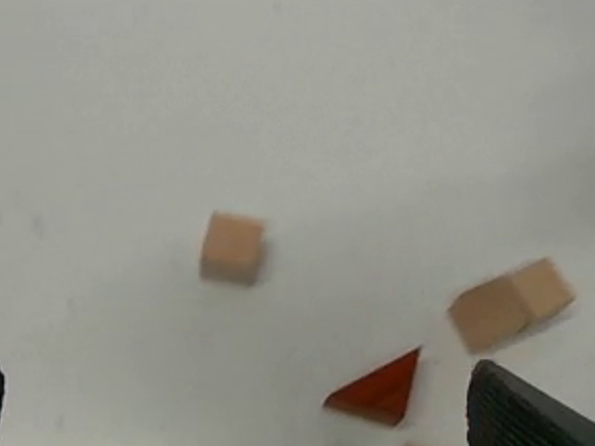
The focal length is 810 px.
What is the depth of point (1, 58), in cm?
53.1
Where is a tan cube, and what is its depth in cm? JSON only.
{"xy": [234, 236], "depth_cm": 46.1}
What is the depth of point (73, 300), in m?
0.472
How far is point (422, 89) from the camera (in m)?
0.544
